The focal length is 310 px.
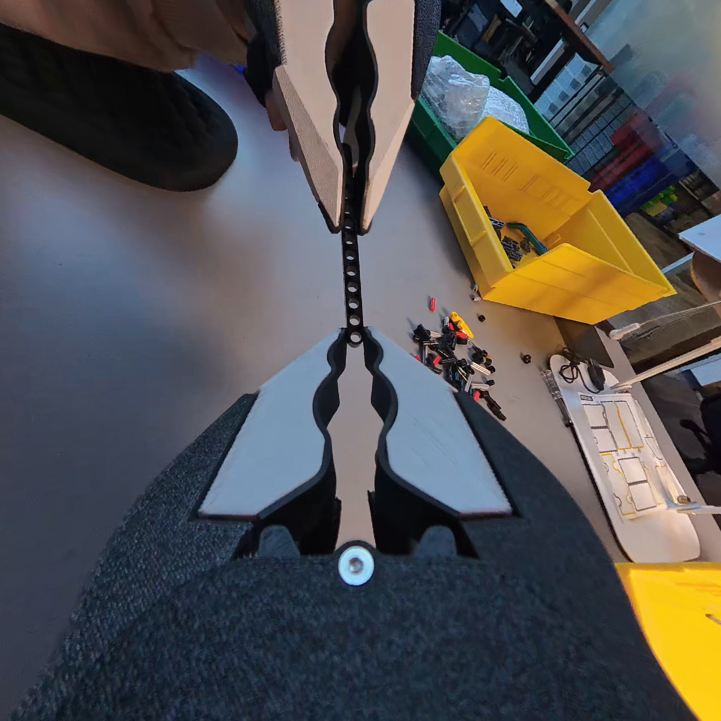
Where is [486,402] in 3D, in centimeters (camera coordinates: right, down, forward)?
(11.8, 4.0, 29.5)

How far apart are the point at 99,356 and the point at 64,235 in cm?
8.1

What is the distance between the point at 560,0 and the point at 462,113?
23.734 ft

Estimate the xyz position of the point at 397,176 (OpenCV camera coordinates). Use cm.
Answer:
(5.0, -24.5, 42.2)

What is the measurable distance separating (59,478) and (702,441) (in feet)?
7.465

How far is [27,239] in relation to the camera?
0.564 ft

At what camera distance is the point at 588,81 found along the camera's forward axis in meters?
4.334

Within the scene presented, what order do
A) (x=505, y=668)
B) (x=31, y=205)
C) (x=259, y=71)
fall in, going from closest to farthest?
(x=505, y=668) → (x=259, y=71) → (x=31, y=205)

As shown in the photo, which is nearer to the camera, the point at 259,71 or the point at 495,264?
the point at 259,71

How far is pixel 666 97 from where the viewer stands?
11.367 feet

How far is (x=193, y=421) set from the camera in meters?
0.170

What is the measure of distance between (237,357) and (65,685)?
16.7 centimetres

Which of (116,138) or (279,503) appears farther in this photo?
(116,138)

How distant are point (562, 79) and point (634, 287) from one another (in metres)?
6.399

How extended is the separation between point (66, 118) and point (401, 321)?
0.879 feet

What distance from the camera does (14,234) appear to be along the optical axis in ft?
0.557

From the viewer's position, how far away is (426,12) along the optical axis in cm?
14.6

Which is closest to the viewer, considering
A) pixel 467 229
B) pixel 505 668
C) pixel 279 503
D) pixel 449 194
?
pixel 505 668

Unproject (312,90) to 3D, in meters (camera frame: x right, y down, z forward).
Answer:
(-0.020, -0.112, 0.131)

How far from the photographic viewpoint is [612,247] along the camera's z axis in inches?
19.36

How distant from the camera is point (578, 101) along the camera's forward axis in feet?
14.571

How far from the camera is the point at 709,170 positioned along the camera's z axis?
10.337ft

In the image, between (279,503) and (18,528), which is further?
(18,528)
